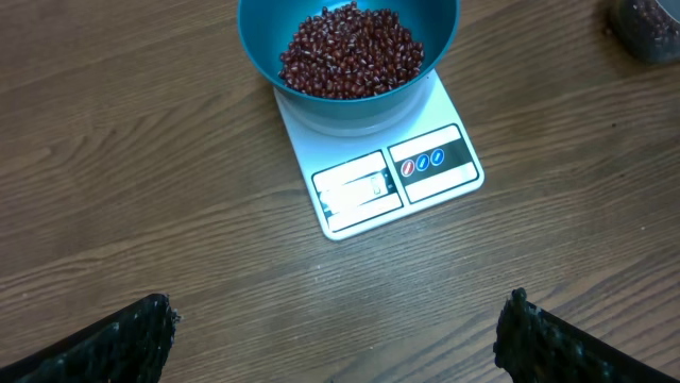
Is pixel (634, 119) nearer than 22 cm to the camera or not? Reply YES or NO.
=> NO
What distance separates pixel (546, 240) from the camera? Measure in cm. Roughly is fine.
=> 30
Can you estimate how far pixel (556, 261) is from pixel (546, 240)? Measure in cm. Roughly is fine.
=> 2
